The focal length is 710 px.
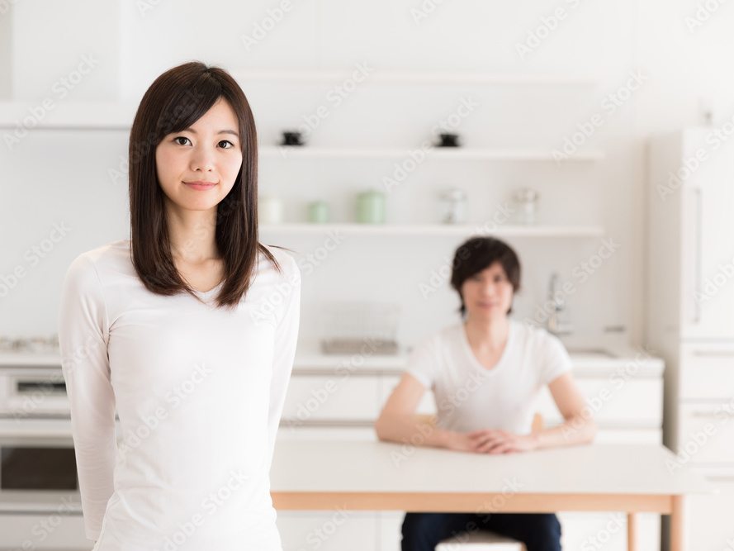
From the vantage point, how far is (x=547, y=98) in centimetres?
359

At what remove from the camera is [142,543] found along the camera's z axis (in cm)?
106

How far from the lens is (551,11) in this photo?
3.59 meters

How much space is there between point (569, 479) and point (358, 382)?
147cm

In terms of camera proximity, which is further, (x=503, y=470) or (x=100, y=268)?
(x=503, y=470)

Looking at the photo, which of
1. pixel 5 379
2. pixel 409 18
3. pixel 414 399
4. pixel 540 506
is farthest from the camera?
pixel 409 18

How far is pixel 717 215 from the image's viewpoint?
3084mm

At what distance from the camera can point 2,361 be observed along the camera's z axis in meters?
2.96

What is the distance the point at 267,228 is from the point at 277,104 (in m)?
0.66

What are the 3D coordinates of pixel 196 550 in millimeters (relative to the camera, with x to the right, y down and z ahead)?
(-255, 413, 1067)

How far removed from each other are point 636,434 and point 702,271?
769 mm

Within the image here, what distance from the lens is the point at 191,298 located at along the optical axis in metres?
1.12

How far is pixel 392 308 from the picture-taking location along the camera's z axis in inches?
141

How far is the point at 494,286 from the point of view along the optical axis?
221cm

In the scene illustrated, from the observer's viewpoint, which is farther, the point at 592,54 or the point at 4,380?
the point at 592,54

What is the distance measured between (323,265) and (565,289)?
4.12 feet

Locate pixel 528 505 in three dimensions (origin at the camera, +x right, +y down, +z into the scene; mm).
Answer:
(381, 542, 1664)

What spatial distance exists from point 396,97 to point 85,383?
2.75 meters

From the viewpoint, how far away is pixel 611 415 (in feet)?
10.2

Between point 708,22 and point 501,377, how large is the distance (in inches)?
97.5

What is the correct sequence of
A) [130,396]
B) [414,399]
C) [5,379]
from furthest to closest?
1. [5,379]
2. [414,399]
3. [130,396]

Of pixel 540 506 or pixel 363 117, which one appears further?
pixel 363 117

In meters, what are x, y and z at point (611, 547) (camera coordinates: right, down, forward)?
(1.06, 1.17, 3.05)
